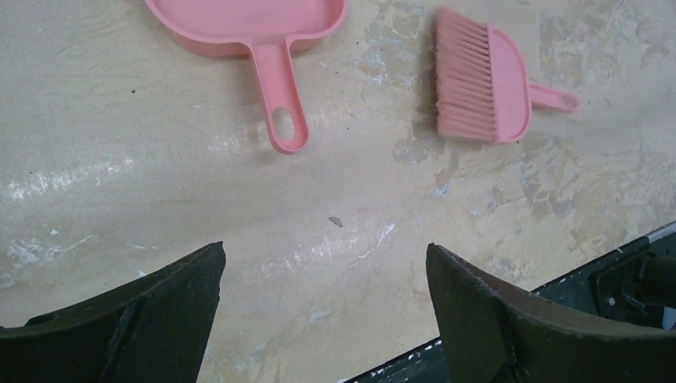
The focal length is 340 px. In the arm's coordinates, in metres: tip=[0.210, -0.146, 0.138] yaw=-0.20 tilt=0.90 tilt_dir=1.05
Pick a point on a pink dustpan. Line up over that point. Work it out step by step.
Pink dustpan: at (219, 28)
Where the gripper would land: (270, 224)
Offset right in the picture ≈ -0.039 m
Offset up in the picture ≈ 0.145 m
Picture right, in the arm's axes = (cos(yaw), sin(yaw)) = (cos(-0.20), sin(-0.20)) = (0.980, -0.199)
Picture up, in the arm's axes = (-sin(yaw), cos(yaw)) = (0.199, 0.980)
Move = offset right * picture right + offset up * picture up = -0.039 * (0.980, -0.199) + 0.145 * (0.199, 0.980) = (-0.009, 0.150) m
New position = tip + move = (0.210, -0.146) + (-0.009, 0.150) = (0.201, 0.004) m
Length of the move = sqrt((-0.009)^2 + 0.150^2) = 0.150 m
Lined up already (within 0.02 m)? 0.150 >= 0.02, so no
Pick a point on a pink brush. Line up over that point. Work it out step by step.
Pink brush: at (486, 91)
Where the gripper would land: (270, 224)
Offset right in the picture ≈ 0.194 m
Offset up in the picture ≈ 0.121 m
Picture right, in the arm's axes = (cos(yaw), sin(yaw)) = (cos(-0.20), sin(-0.20)) = (0.980, -0.199)
Picture up, in the arm's axes = (-sin(yaw), cos(yaw)) = (0.199, 0.980)
Move = offset right * picture right + offset up * picture up = 0.194 * (0.980, -0.199) + 0.121 * (0.199, 0.980) = (0.214, 0.080) m
New position = tip + move = (0.210, -0.146) + (0.214, 0.080) = (0.424, -0.066) m
Length of the move = sqrt(0.214^2 + 0.080^2) = 0.228 m
Lined up already (within 0.02 m)? 0.228 >= 0.02, so no
